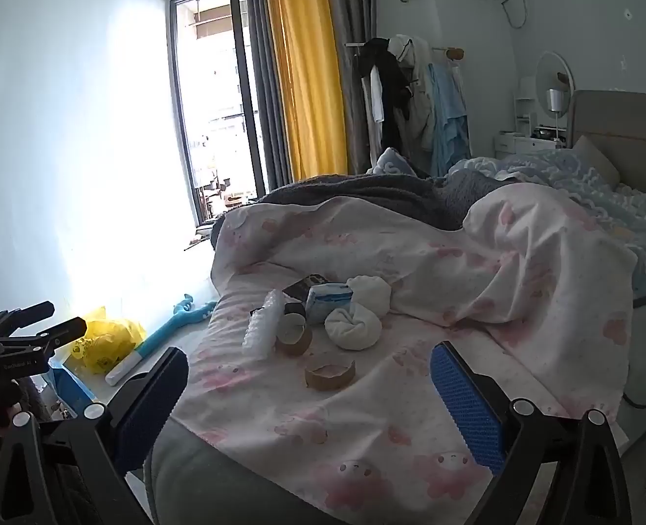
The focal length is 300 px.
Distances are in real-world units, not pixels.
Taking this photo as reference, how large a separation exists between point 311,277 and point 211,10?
382.8cm

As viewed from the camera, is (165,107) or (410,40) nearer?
(410,40)

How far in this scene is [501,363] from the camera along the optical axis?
0.922ft

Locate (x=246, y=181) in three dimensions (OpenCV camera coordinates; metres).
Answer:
(-0.872, -0.928, 3.297)

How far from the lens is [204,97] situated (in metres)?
2.407

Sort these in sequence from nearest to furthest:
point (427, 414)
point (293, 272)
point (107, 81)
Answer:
point (427, 414) → point (293, 272) → point (107, 81)

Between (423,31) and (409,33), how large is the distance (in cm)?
13.3

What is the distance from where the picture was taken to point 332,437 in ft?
0.758

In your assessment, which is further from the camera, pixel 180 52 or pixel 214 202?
pixel 214 202

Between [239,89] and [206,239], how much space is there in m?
1.305

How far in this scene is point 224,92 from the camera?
8.207ft

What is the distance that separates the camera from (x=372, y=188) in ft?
1.952

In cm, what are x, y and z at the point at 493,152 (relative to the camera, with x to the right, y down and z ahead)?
(150.7, -94.9, 220.6)

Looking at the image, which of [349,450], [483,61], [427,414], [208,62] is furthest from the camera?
[208,62]

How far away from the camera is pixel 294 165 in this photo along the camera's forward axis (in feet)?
6.889

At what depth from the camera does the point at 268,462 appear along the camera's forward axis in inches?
8.53

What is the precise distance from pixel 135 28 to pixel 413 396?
2.474 metres

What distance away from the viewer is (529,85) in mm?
1780

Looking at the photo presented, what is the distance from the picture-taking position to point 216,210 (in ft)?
9.899

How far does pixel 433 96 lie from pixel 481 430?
2254mm

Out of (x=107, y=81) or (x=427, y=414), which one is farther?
(x=107, y=81)

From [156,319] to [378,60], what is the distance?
6.632 feet

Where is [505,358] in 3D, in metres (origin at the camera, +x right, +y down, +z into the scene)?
(0.209, 0.109, 0.285)
